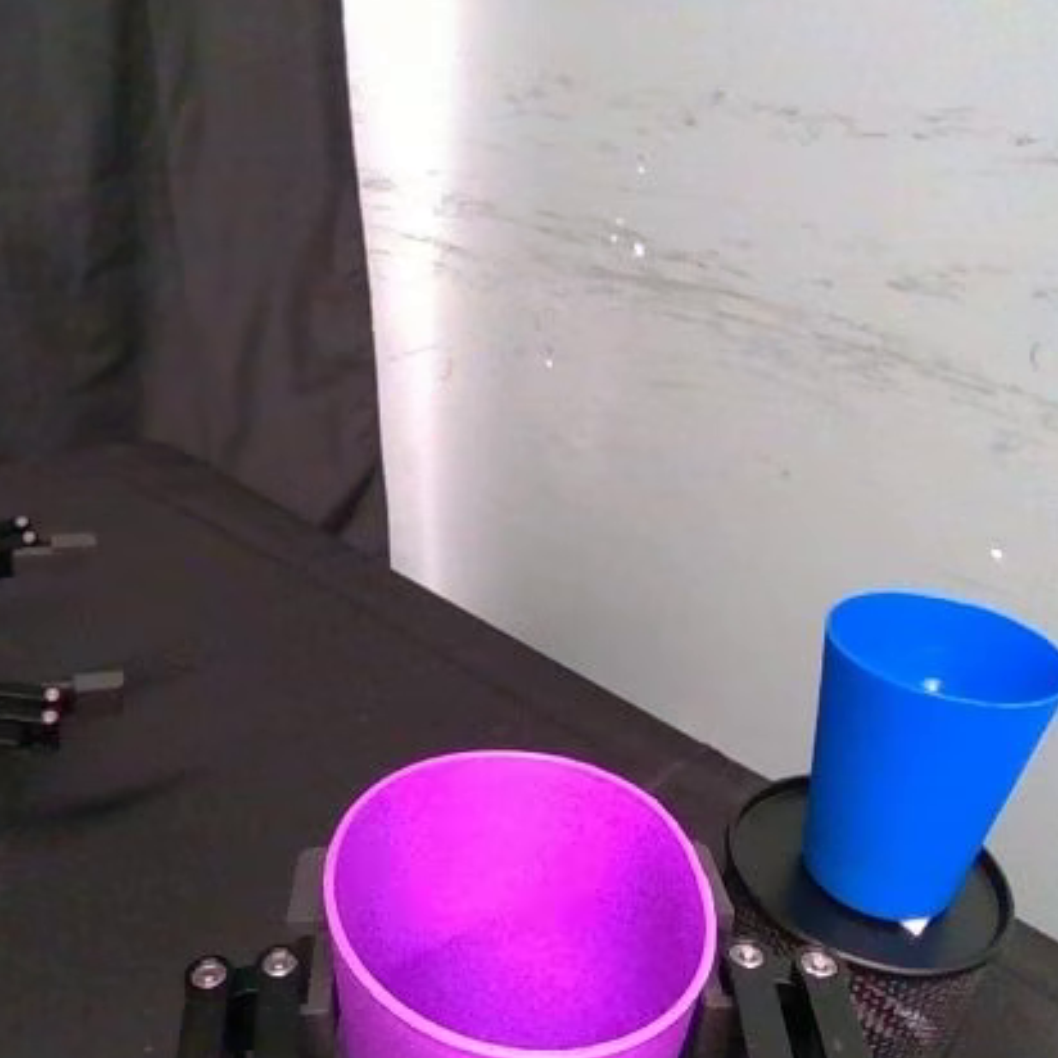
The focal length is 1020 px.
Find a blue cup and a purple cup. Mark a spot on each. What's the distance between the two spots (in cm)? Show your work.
Blue cup: pixel (941, 776), depth ≈ 26.4 cm
Purple cup: pixel (520, 910), depth ≈ 16.9 cm
Offset across the image ≈ 11.9 cm
Depth offset = 26.4 - 16.9 = 9.5 cm
Straight-line distance = √(offset across the image² + depth offset²) = √(11.9² + 9.5²) = 15.2 cm
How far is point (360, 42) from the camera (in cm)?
94.1
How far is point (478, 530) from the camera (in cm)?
106.3
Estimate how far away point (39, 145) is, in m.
0.767
